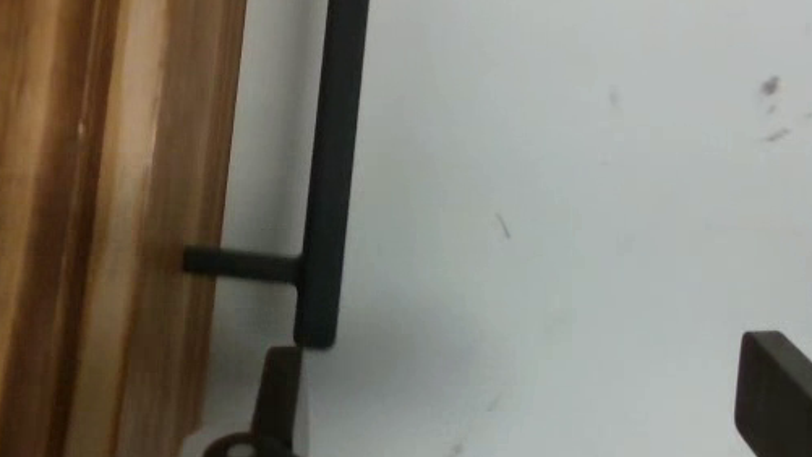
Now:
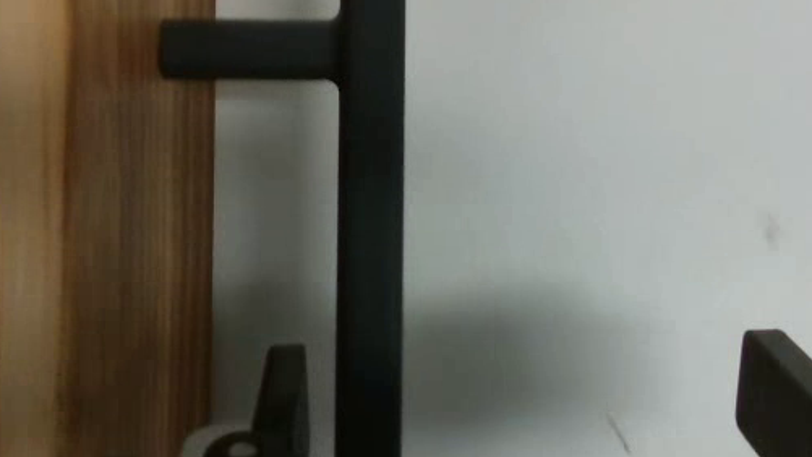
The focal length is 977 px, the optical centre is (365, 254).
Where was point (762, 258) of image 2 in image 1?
[606, 114]
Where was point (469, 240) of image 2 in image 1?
[412, 90]
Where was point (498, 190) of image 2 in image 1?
[435, 57]
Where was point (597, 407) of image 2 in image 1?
[488, 206]
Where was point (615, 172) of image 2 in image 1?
[514, 51]
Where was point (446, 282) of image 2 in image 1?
[394, 117]
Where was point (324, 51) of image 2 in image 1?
out of view
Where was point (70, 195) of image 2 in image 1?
out of view
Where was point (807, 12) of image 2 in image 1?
out of view
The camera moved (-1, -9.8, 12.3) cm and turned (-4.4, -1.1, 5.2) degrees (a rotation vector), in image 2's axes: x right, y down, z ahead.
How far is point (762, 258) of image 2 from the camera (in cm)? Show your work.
In image 1: (606, 114)
Lens distortion: small
Without the rotation = (606, 114) rotated by (4.4, 1.1, -5.2) degrees = (612, 13)
Shift in y = 13 - 258 = -245 px
Pixels from centre = 13 - 254 = -241 px
Depth = (focal length * move down - pixels from centre * move ahead) / shift = (977 * (-9.8) - (-241) * 12.3) / (-245) = (-9574.6 - (-2964.3)) / (-245) = -6610.3 / (-245) = 27.0 cm
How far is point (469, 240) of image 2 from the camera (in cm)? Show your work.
In image 1: (412, 90)
Lens distortion: small
Without the rotation = (412, 90) rotated by (4.4, 1.1, -5.2) degrees = (413, 7)
Shift in y = 7 - 240 = -233 px
Pixels from centre = 7 - 254 = -247 px
Depth = (focal length * move down - pixels from centre * move ahead) / shift = (977 * (-9.8) - (-247) * 12.3) / (-233) = (-9574.6 - (-3038.1)) / (-233) = -6536.5 / (-233) = 28.1 cm
